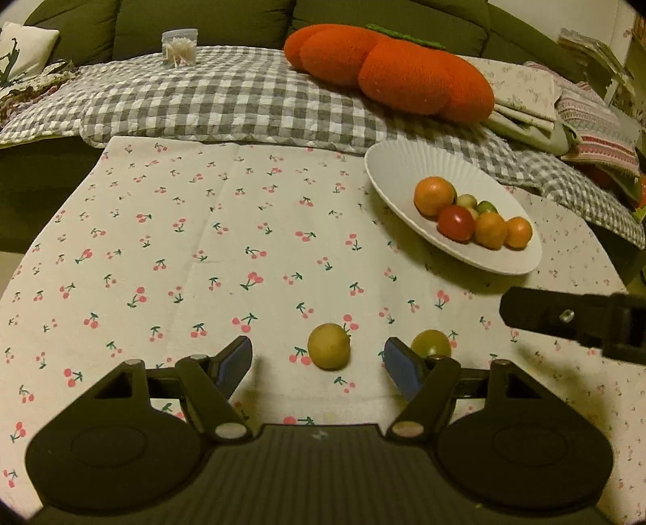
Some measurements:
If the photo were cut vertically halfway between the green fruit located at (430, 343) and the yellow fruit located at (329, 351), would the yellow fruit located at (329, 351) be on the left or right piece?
left

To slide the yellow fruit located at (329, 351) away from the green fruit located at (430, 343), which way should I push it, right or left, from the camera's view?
left

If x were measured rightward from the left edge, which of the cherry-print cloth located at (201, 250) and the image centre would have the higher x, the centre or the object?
the centre

